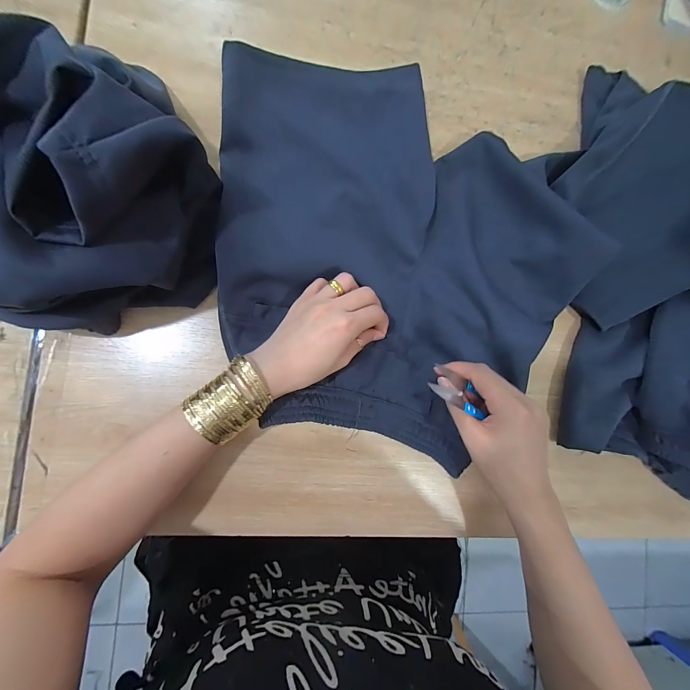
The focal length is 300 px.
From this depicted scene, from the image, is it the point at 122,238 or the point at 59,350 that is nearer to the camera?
the point at 122,238

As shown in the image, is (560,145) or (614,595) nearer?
(560,145)

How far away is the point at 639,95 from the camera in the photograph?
0.357 metres

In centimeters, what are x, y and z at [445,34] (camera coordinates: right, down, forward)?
(11.8, -36.6, 35.6)

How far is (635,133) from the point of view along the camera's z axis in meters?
0.332

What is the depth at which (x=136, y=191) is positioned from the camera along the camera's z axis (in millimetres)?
215

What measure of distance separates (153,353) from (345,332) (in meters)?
0.197

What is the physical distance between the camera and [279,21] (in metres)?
0.329

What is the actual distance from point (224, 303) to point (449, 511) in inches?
12.79

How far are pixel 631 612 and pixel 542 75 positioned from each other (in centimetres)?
184.0

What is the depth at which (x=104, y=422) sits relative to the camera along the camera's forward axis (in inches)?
11.52

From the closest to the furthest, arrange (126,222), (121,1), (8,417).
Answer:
(126,222), (8,417), (121,1)

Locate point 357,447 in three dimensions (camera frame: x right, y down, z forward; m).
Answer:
(0.014, 0.110, 0.323)

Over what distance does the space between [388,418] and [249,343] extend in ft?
0.528

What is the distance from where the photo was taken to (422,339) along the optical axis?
32.4 cm

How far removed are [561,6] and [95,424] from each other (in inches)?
28.51

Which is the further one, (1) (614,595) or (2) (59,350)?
(1) (614,595)

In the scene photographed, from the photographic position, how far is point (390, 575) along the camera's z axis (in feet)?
1.052

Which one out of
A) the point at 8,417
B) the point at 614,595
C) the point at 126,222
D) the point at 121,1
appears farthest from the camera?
the point at 614,595

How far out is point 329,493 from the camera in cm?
31.6

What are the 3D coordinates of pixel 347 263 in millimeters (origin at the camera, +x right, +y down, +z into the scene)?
(3, -83, 309)

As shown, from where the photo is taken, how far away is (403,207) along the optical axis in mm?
316

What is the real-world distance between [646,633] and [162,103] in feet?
6.838
